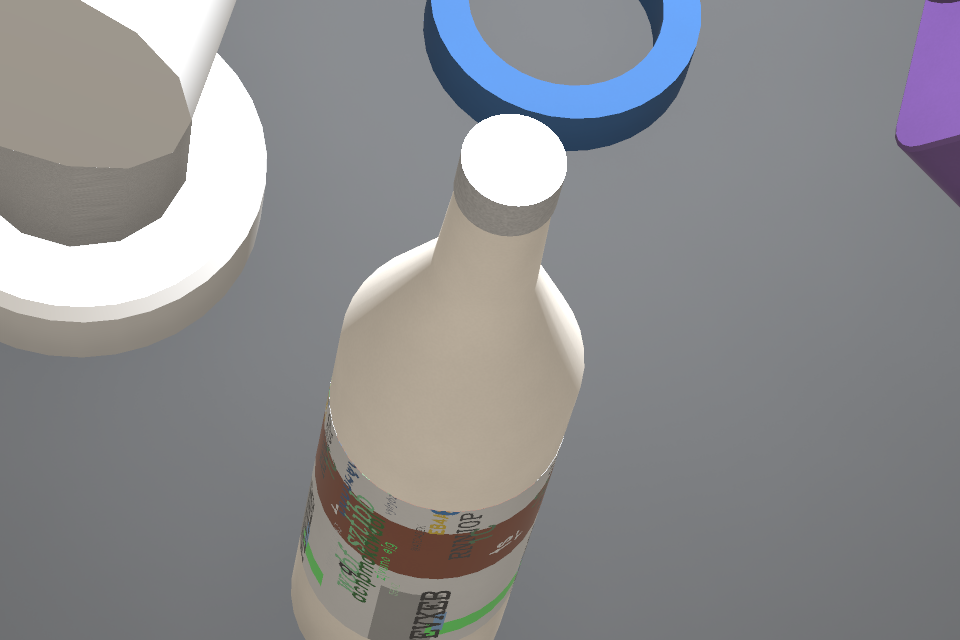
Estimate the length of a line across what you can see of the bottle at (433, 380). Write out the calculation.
Real size ≈ 7.4 cm
Endpoints: (335, 361), (572, 409)
Apparent size = √((572 − 335)² + (409 − 361)²) = 242 px
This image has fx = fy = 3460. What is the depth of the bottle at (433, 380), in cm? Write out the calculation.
Distance = focal length × real size / apparent size = 3460 × 7.4 / 242 = 105.8 cm
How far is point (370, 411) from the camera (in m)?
1.05
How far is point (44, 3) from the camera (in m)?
1.07
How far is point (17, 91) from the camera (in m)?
1.12
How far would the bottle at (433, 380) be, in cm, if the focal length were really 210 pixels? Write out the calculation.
Distance = focal length × real size / apparent size = 210 × 7.4 / 242 = 6.4 cm
